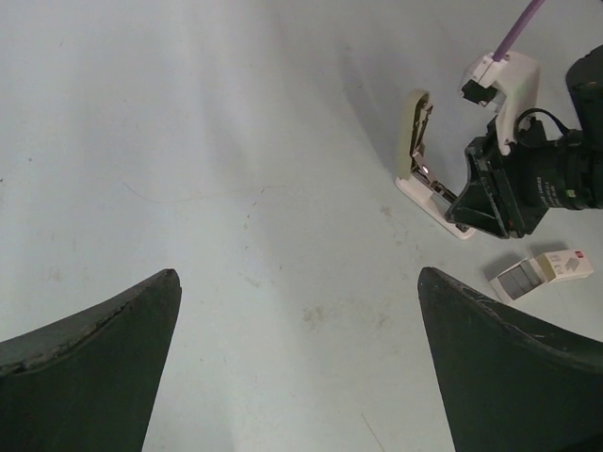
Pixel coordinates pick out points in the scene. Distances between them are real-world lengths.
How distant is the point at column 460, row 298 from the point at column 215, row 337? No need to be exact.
28 cm

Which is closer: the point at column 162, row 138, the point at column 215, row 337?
the point at column 215, row 337

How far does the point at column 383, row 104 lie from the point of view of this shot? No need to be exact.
53 cm

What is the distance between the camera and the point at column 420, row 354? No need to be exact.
38 cm

